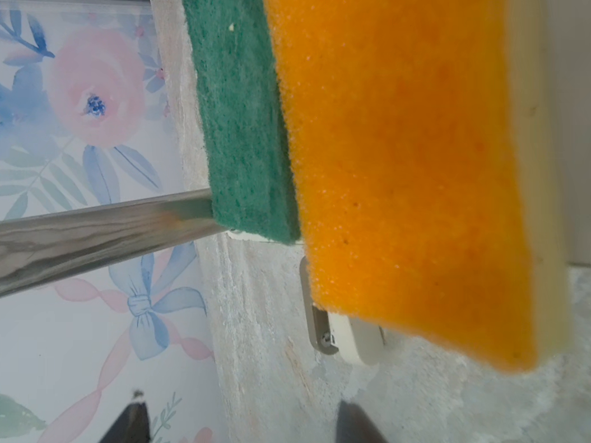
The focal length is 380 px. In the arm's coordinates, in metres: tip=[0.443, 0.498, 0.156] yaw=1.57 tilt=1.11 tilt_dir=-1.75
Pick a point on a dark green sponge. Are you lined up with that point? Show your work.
Dark green sponge: pixel (245, 138)
Going straight down, the gripper lands at: (376, 362)
Gap right in the picture ≈ -0.075 m
Gap up in the picture ≈ 0.055 m
Picture right, in the arm's axes = (cos(yaw), sin(yaw)) = (cos(1.57), sin(1.57)) = (0.001, 1.000)
Picture up, in the arm's axes = (-sin(yaw), cos(yaw)) = (-1.000, 0.001)
Move = gap right · picture right + gap up · picture up = -0.075 · (0.001, 1.000) + 0.055 · (-1.000, 0.001) = (-0.055, -0.075) m
New position = tip + move = (0.443, 0.498) + (-0.055, -0.075) = (0.388, 0.423) m
Distance to move = √((-0.055)² + (-0.075)²) = 0.093 m
Lined up (within 0.02 m)? 0.093 ≥ 0.02, so no
